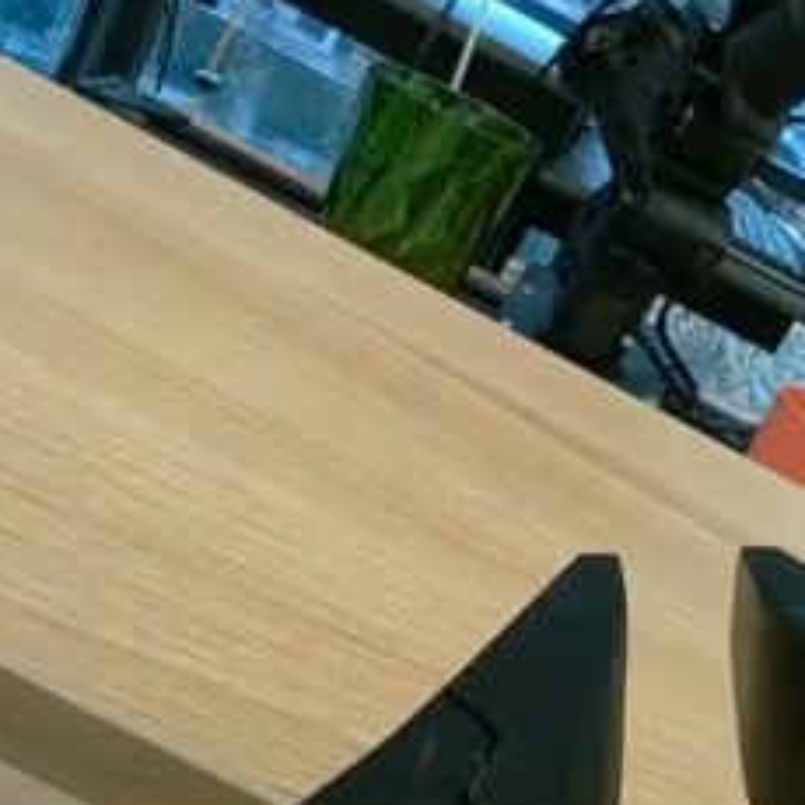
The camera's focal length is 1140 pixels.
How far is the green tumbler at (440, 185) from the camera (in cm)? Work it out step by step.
Physical size: about 8.9 cm
Edge pixels: (351, 138), (499, 217)
Size in the image = sqrt((499 - 351)^2 + (217 - 138)^2) = 168 px
Depth = focal length * physical size / size in the image = 1140 * 8.9 / 168 = 60.4 cm
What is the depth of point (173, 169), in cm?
27.8
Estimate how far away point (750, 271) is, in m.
1.16
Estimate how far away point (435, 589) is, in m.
0.17
